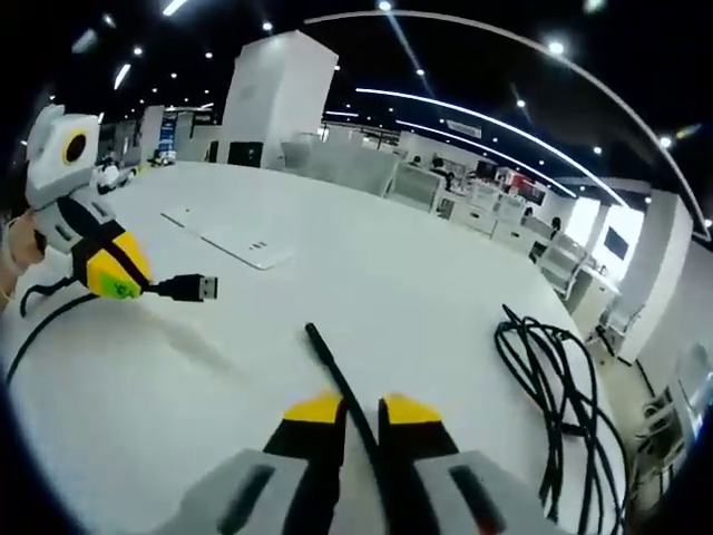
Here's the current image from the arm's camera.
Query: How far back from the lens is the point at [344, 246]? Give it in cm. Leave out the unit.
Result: 31.3
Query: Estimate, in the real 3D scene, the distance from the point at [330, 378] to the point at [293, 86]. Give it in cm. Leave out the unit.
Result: 325.8
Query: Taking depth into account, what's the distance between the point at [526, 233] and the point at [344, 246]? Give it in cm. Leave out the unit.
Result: 200.7
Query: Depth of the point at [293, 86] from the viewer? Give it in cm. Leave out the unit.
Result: 205.5
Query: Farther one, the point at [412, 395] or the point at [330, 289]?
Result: point at [330, 289]
